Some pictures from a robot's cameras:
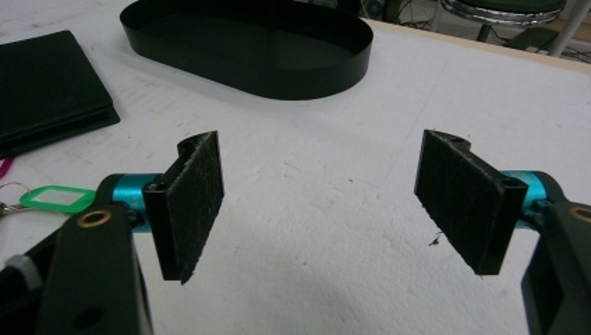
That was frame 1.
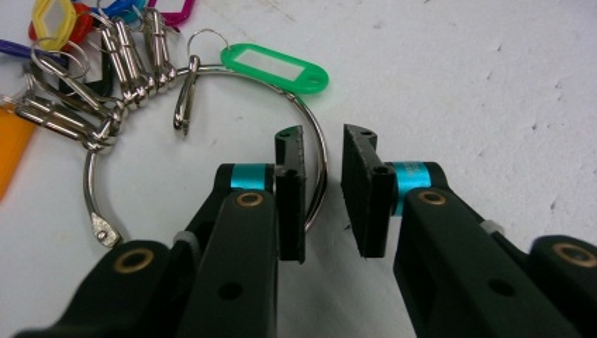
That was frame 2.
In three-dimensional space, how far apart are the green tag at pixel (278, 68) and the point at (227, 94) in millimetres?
25 millimeters.
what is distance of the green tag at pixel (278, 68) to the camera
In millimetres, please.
132 millimeters.
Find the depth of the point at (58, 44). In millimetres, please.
116 millimeters.
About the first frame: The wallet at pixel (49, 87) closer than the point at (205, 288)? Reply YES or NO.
NO.
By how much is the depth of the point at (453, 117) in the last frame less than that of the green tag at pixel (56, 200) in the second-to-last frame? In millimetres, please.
66 millimeters.
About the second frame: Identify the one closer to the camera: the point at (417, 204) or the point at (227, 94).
The point at (417, 204).
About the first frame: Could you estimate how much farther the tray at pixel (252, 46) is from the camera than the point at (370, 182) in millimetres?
148 millimeters.
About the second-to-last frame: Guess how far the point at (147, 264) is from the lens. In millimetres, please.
159 millimeters.
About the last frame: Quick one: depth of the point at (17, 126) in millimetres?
115 millimeters.
